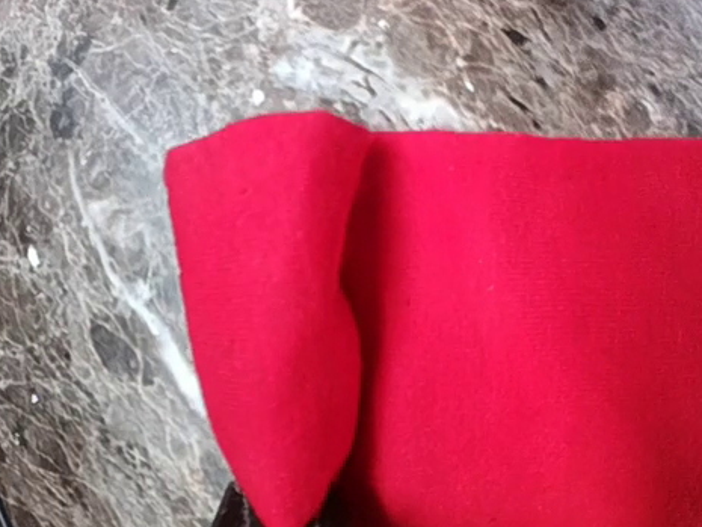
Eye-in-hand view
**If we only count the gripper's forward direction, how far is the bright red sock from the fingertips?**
12 millimeters

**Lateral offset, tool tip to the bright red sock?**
33 millimeters to the right

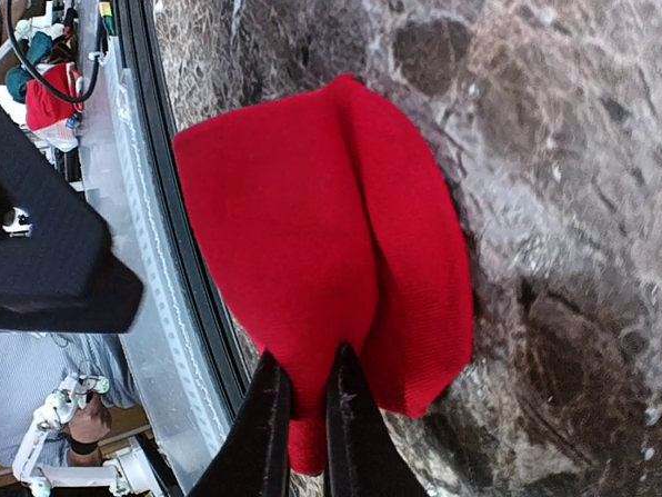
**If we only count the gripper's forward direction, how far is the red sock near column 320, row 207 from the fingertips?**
14 millimeters

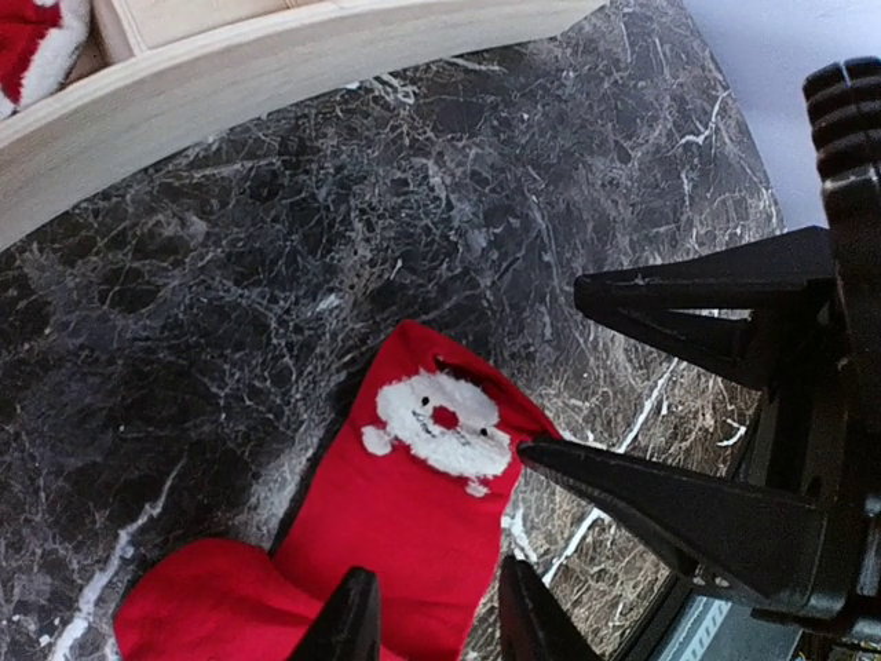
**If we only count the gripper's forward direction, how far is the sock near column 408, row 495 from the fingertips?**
60 millimeters

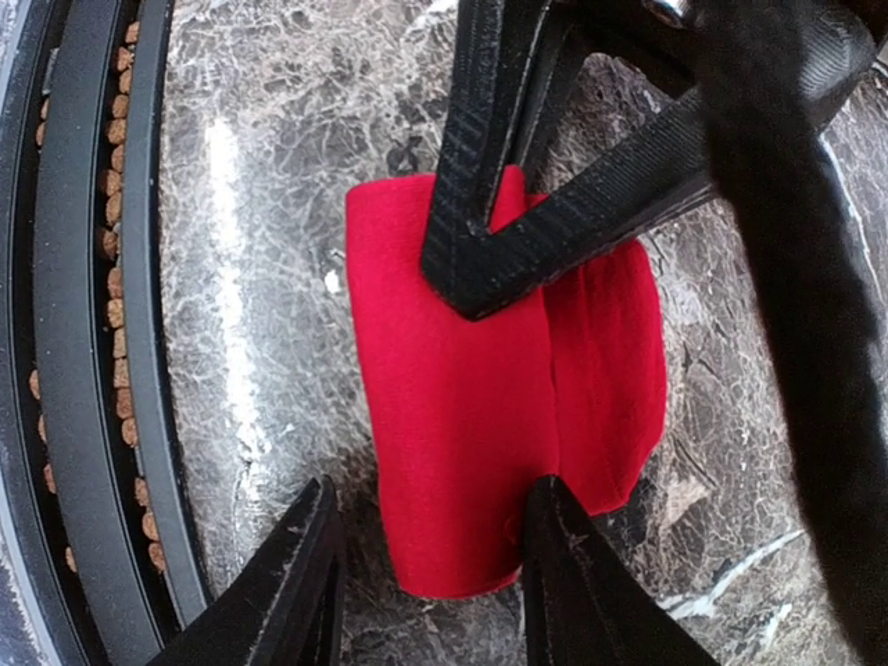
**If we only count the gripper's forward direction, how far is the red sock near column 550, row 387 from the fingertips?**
19 millimeters

